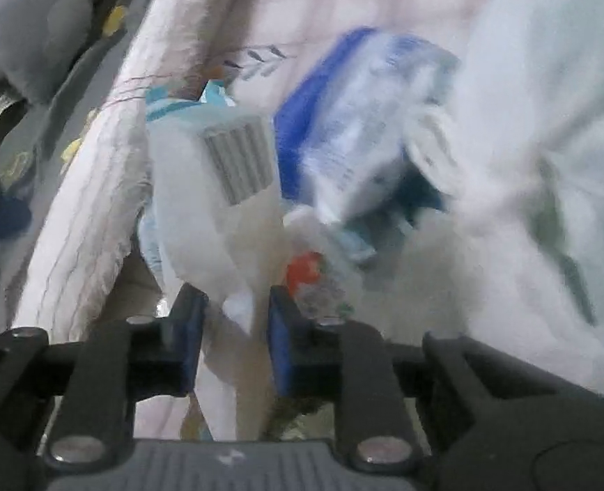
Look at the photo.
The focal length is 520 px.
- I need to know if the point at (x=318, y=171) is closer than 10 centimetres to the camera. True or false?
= False
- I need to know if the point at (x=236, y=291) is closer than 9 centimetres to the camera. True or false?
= False
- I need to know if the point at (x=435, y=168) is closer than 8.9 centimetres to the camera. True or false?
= False
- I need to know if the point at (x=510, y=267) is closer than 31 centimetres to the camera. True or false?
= True
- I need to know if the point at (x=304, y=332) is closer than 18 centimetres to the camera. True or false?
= True
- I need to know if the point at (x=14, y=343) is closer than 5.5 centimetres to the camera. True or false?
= False
